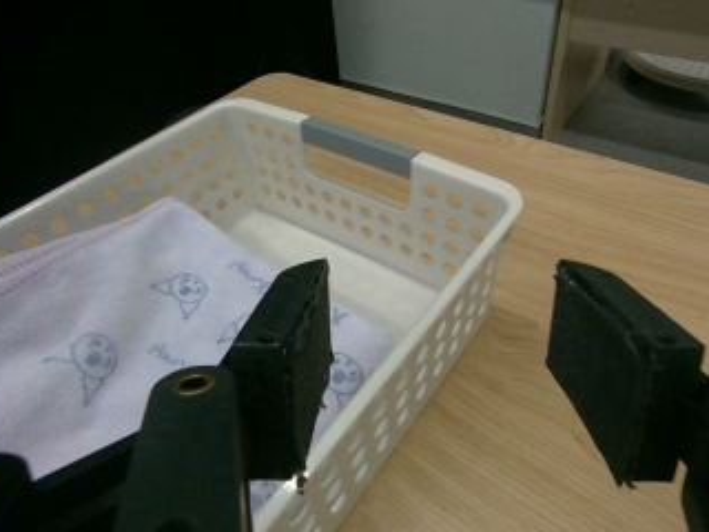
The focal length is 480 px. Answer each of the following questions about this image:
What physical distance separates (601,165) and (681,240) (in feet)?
0.306

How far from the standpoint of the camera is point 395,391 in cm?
18.7

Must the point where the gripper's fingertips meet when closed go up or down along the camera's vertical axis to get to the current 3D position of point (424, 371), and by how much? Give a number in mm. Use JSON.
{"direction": "down", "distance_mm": 40}

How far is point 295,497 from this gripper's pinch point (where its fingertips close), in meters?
0.067

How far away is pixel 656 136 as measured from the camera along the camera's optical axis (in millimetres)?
1367

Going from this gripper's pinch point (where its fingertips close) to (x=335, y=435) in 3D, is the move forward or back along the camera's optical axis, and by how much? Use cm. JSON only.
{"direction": "forward", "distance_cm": 3.6}

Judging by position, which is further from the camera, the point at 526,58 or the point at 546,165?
the point at 526,58

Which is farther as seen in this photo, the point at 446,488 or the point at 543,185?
the point at 543,185

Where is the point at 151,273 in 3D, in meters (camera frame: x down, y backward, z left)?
(0.004, -0.277, 0.111)

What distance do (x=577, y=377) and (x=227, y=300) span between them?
8.21 inches

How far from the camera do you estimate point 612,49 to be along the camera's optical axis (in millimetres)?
1744

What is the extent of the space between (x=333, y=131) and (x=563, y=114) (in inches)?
54.41

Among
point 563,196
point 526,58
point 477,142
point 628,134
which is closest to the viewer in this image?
point 563,196

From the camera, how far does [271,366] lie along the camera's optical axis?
0.071 metres

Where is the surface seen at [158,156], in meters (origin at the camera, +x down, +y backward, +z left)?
(-0.065, -0.294, 0.114)

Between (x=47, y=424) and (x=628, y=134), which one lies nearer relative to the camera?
(x=47, y=424)

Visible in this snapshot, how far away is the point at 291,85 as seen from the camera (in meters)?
0.523

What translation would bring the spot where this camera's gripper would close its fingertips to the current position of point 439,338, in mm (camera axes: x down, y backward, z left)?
(25, -95, -18)

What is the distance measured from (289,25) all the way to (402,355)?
127.6 centimetres

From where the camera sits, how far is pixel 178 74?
1.079m

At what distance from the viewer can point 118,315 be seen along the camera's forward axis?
0.853 ft

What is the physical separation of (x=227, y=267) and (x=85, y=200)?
82mm

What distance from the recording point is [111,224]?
0.948 feet

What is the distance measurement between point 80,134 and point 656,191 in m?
0.997

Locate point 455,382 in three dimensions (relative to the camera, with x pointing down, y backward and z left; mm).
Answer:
(60, -244, -52)

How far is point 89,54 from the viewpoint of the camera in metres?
0.928

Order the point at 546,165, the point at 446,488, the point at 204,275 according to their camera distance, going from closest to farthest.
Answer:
1. the point at 446,488
2. the point at 204,275
3. the point at 546,165
